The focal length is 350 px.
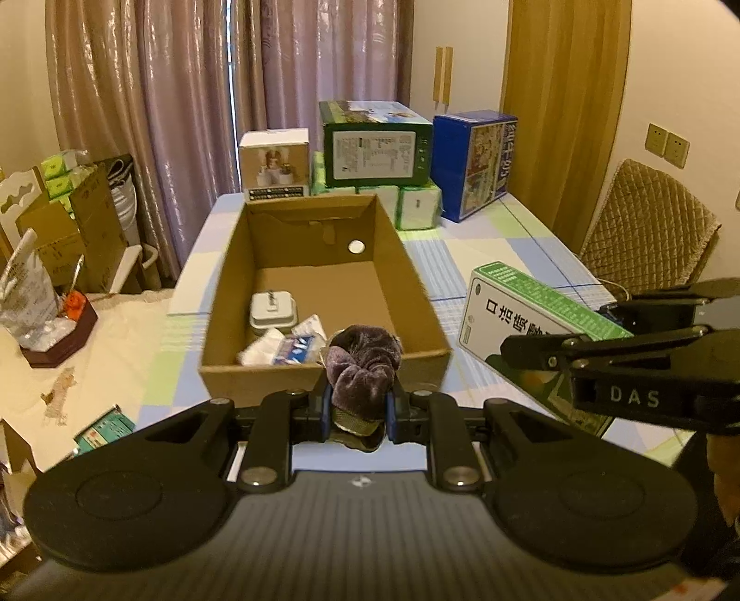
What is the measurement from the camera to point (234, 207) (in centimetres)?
77.8

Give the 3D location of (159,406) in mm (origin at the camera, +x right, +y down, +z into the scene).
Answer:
(-251, 141, 360)

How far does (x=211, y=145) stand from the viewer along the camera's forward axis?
144.1cm

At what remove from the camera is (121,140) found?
1.286 meters

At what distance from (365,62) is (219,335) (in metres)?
1.540

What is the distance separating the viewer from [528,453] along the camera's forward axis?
0.206ft

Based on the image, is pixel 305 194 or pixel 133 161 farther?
pixel 133 161

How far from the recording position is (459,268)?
0.612m

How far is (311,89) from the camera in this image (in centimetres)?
137.1

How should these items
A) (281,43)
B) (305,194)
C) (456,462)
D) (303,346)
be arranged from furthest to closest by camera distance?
(281,43)
(305,194)
(303,346)
(456,462)

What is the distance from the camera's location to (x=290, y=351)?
361 mm

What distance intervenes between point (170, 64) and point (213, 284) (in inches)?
52.58

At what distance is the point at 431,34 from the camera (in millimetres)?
1070

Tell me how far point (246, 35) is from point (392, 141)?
45.39 inches

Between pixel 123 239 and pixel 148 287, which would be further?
pixel 148 287

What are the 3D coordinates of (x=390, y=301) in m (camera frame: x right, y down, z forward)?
(0.042, 0.012, 0.502)

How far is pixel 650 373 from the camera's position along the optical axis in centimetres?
7.9

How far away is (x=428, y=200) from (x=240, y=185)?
4.072ft

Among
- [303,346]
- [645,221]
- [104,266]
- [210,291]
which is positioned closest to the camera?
[303,346]

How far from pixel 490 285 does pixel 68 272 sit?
1272 millimetres

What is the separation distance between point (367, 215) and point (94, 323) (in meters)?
0.905

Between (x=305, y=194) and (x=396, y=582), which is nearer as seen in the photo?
(x=396, y=582)

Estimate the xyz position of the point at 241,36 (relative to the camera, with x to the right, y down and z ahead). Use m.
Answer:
(-0.520, -1.110, 1.121)
